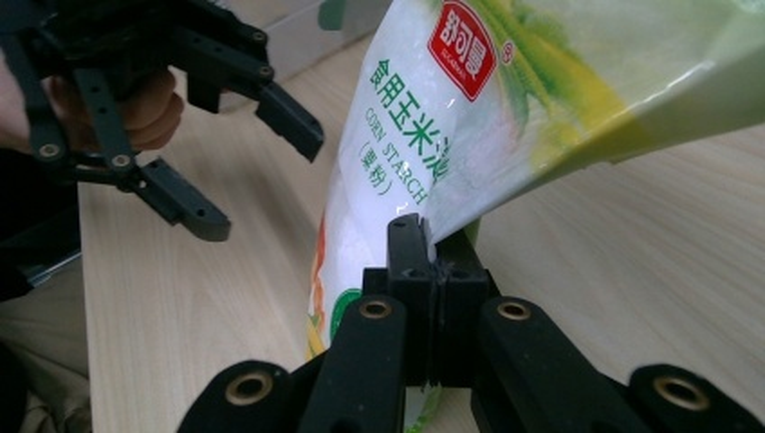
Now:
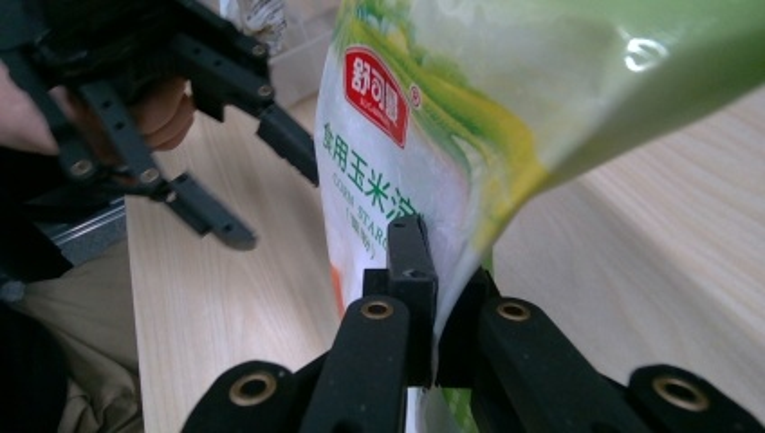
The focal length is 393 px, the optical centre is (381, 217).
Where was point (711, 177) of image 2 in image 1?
hidden
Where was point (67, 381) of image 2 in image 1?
[27, 393]
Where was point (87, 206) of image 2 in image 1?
[65, 244]
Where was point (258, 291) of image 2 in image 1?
[207, 273]
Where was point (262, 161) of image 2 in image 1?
[214, 158]
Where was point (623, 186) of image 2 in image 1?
hidden
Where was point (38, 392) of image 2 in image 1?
out of view
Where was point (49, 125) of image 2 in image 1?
moved
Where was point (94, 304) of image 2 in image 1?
[58, 318]
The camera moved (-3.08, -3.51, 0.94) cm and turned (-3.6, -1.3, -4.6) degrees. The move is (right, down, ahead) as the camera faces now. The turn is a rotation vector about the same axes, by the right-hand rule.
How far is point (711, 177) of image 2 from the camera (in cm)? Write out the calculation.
Match in image 1: hidden, so can't triangulate
Depth ≈ 22.9 cm
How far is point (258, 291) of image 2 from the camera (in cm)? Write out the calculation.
Match in image 1: (207, 273)
Lens distortion: small
Without the rotation = (207, 273) rotated by (3.6, 1.3, 4.6) degrees = (216, 234)
Parallax in y = 234 - 291 = -57 px
Pixels from centre = 234 - 217 = 17 px
Depth = (focal length * move down - pixels from centre * move ahead) / parallax = (393 * (-3.51) - 17 * 0.94) / (-57) = (-1379.43 - 15.98) / (-57) = -1395.41 / (-57) = 24.5 cm
